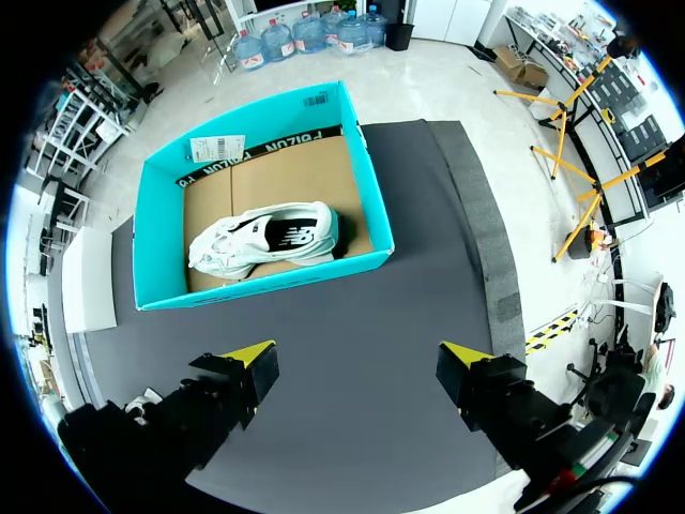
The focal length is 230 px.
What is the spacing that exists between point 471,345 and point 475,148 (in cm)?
145.6

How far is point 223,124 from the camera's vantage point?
27.5 centimetres

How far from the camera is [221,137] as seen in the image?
30.2 cm

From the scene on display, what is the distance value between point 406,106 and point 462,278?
1.507 meters

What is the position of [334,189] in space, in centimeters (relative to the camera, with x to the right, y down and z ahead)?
(-4.4, -13.7, 39.6)

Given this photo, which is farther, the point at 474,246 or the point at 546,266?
the point at 546,266

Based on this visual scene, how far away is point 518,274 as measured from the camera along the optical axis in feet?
3.825

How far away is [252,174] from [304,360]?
0.378 meters

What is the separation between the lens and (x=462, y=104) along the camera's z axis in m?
1.331

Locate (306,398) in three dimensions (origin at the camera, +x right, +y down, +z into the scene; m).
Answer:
(-0.097, 0.251, 0.356)

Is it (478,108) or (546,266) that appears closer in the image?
(546,266)

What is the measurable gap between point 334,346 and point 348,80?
1.881 meters

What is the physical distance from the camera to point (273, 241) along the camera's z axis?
333 millimetres

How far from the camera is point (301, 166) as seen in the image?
401mm

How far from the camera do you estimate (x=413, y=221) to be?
0.395 meters

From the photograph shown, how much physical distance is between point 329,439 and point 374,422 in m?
0.101

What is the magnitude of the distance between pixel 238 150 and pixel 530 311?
1659mm

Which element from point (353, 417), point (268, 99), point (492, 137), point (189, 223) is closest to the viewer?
point (268, 99)

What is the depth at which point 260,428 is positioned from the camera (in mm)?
345

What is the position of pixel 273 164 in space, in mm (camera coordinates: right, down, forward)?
(-173, -201, 402)

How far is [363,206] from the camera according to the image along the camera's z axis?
37.1 cm

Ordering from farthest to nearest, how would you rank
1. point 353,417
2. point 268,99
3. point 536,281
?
point 536,281 → point 353,417 → point 268,99

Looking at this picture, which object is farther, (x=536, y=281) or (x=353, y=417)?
(x=536, y=281)
